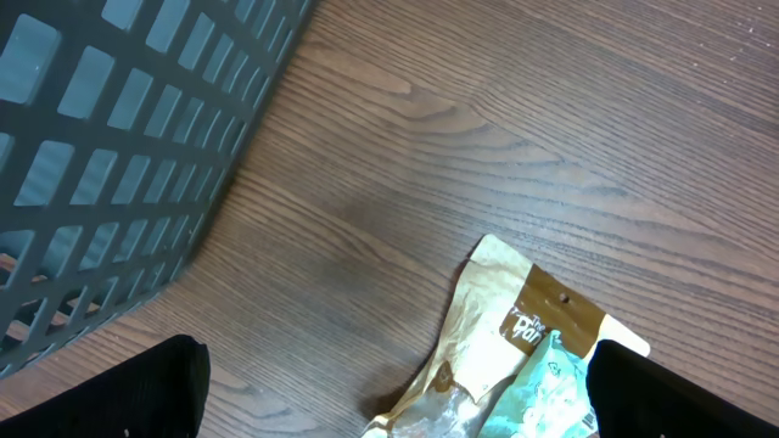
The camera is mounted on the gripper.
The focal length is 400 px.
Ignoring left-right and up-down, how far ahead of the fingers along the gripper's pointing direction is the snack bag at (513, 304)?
17.8 centimetres

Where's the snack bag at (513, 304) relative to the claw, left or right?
Right

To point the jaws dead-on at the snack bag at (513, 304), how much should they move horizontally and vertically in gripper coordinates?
9.5 centimetres right, 12.3 centimetres down

